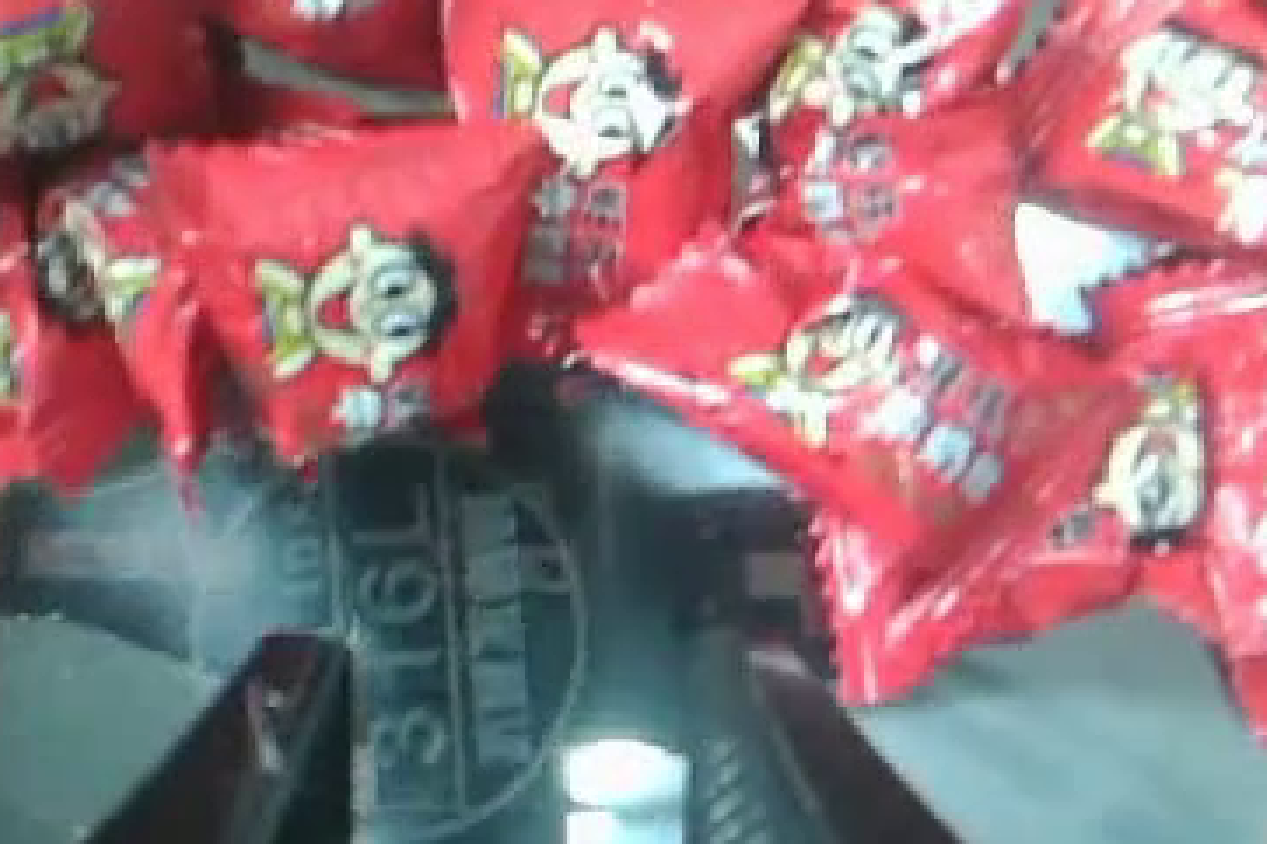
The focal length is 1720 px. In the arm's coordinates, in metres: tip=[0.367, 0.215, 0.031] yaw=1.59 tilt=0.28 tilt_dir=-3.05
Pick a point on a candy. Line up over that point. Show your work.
Candy: at (341, 306)
Spot straight below the gripper: (530, 596)
Offset right in the picture ≈ -0.015 m
Offset up in the picture ≈ 0.029 m
Picture right, in the arm's axes = (cos(yaw), sin(yaw)) = (cos(1.59), sin(1.59)) = (-0.019, 1.000)
Picture up, in the arm's axes = (-sin(yaw), cos(yaw)) = (-1.000, -0.019)
Move = offset right × picture right + offset up × picture up = -0.015 × (-0.019, 1.000) + 0.029 × (-1.000, -0.019) = (-0.029, -0.016) m
Target = tip + move = (0.367, 0.215) + (-0.029, -0.016) = (0.338, 0.199) m
Distance to move = √((-0.029)² + (-0.016)²) = 0.033 m
Already lined up (within 0.02 m)? 0.033 ≥ 0.02, so no
